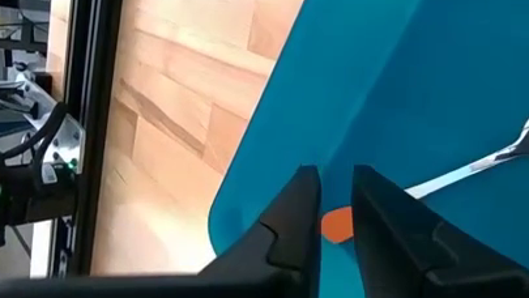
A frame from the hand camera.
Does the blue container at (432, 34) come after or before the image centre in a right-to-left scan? before
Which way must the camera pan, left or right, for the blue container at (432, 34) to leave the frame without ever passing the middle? left
